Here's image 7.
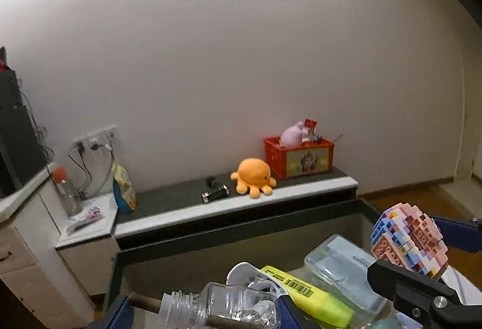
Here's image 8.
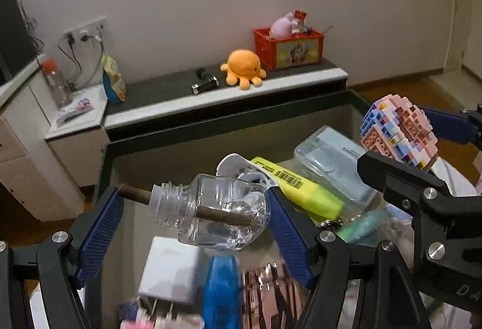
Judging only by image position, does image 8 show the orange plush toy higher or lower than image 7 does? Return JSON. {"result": "higher"}
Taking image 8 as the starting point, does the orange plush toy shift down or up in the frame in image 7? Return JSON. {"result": "down"}
